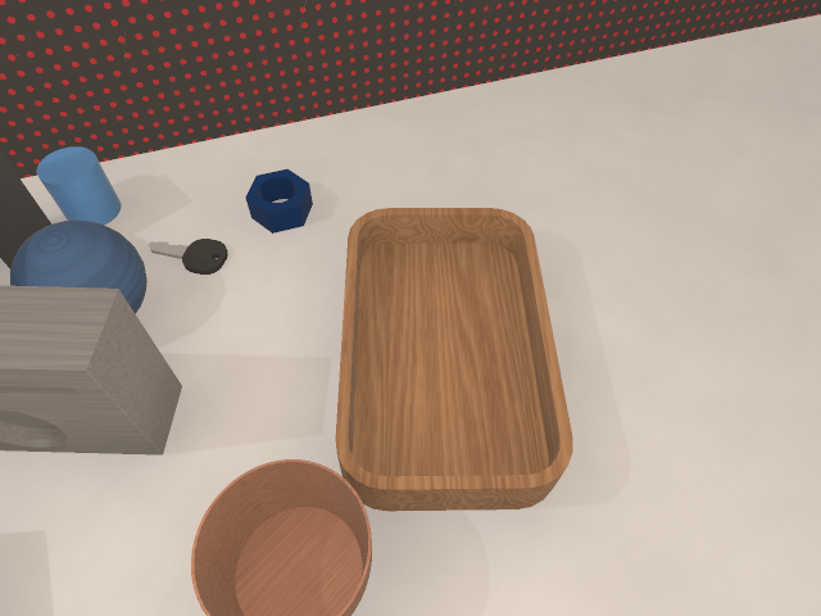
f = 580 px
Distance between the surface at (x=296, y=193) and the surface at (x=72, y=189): 118mm
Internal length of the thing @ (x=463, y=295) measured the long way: 141mm
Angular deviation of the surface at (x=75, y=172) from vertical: 89 degrees
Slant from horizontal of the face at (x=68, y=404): 90 degrees
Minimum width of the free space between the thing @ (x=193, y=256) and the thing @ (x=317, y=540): 137mm
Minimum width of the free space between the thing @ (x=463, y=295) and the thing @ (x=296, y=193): 40mm
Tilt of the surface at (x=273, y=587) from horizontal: 0 degrees
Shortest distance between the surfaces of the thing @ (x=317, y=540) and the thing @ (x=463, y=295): 6mm
